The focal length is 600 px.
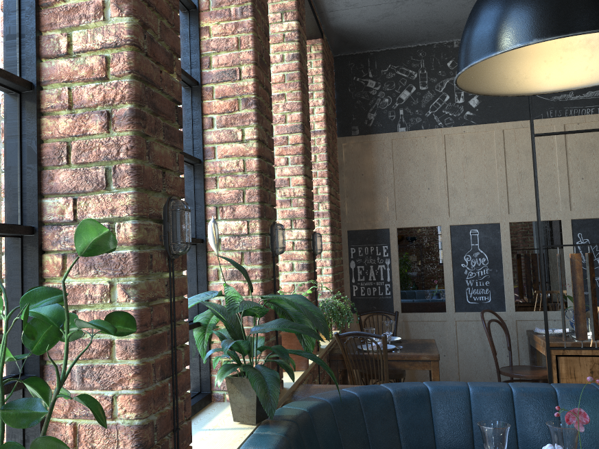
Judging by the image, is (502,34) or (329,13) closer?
(502,34)

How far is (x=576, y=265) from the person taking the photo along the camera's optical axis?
371 centimetres

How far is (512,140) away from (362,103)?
1.35m

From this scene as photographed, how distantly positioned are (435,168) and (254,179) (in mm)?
3380

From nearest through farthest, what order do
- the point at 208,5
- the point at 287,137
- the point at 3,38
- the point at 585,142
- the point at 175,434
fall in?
the point at 3,38, the point at 175,434, the point at 208,5, the point at 287,137, the point at 585,142

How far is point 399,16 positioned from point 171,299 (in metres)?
4.13

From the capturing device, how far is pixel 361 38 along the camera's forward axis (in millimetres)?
5418

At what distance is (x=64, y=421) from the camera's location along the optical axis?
1339 millimetres

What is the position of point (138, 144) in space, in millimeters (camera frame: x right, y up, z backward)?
(-367, 183, -1345)

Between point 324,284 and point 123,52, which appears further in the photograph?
point 324,284

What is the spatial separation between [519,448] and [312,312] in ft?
3.96

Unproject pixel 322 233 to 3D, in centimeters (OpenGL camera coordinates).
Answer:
(18, -7, -493)

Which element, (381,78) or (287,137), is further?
(381,78)

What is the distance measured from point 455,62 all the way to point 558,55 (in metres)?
3.96

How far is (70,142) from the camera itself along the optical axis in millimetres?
1373

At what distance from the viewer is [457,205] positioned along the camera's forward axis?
5.55 m

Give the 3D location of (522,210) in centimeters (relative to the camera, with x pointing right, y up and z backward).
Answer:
(191, 12, -546)

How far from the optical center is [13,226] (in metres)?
1.27

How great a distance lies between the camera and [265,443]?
1934mm

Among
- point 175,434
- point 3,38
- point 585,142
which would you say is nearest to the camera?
point 3,38

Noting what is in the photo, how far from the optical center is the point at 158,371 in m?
1.39

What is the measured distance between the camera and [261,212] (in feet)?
8.31

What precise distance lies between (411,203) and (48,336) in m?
4.80
